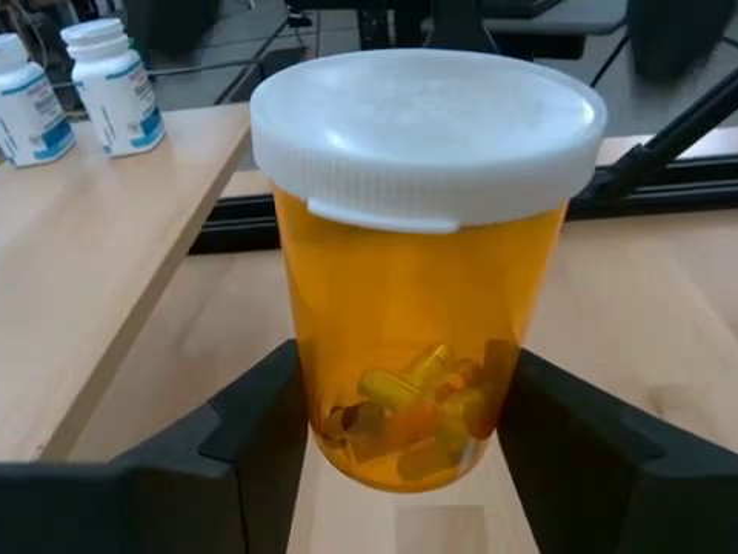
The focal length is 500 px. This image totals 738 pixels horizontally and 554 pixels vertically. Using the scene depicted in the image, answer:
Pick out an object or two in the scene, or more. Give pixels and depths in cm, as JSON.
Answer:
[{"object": "orange bottle", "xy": [418, 293], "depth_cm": 6.6}]

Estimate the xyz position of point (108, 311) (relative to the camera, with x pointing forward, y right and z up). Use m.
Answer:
(0.210, -0.113, -0.015)

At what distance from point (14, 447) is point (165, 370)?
0.235m

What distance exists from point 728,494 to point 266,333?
1.250 feet

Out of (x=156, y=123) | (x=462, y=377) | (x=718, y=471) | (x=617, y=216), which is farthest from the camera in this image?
(x=617, y=216)

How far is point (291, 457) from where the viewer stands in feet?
0.275

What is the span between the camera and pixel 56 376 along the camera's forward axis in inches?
7.12

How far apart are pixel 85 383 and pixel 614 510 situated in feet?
0.582

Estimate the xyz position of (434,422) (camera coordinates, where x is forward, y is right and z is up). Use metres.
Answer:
(0.081, 0.010, -0.024)

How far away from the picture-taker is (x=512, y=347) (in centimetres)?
7.9

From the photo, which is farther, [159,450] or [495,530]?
[495,530]

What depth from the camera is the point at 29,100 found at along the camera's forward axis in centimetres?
34.2

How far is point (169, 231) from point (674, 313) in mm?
354

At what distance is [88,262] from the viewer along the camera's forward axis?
0.803 feet

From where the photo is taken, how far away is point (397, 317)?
0.069 meters

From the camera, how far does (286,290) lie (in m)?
0.451

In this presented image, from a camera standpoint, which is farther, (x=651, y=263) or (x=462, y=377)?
(x=651, y=263)

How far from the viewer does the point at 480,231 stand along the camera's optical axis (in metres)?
0.060
